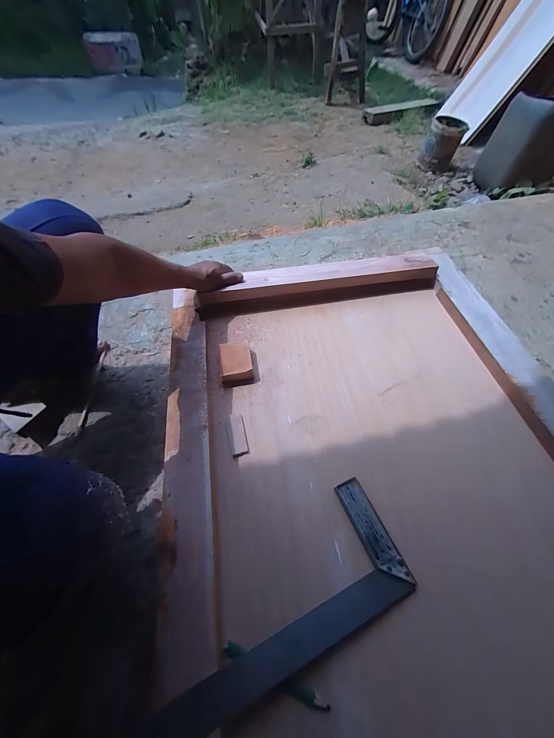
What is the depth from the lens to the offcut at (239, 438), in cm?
49.9
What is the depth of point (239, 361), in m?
0.558
